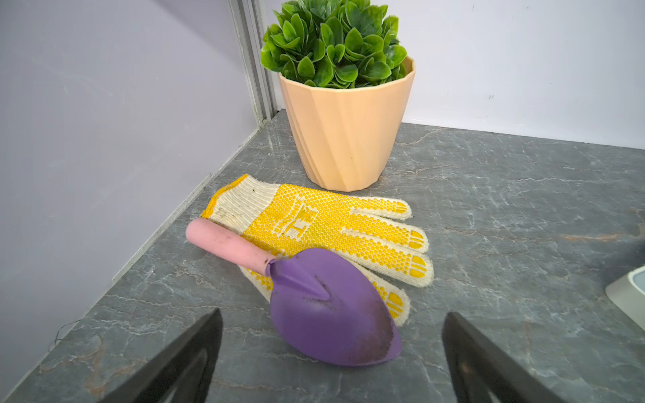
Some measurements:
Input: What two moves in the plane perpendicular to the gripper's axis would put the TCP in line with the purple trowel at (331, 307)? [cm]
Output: It's 0.5 cm right and 5.3 cm down.
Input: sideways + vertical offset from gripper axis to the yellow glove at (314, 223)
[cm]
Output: To line the gripper up with the yellow glove at (314, 223) in its own frame, it should move 1.0 cm left and 4.2 cm down.
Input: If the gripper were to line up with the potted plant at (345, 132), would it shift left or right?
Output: Right, I think.
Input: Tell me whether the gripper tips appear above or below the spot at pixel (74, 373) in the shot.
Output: The gripper tips appear above the spot at pixel (74, 373) in the shot.
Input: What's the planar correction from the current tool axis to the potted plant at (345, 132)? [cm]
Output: Move the gripper 2.1 cm right and 4.4 cm up.
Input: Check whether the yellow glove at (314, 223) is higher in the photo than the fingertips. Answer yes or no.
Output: Yes.
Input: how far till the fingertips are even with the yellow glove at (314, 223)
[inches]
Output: Still 5.6 in.
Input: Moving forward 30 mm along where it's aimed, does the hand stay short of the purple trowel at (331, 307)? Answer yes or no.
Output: Yes.
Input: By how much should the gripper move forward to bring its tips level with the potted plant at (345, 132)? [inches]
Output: Close to 6.0 in.
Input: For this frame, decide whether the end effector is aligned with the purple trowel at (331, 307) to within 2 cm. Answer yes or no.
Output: No.
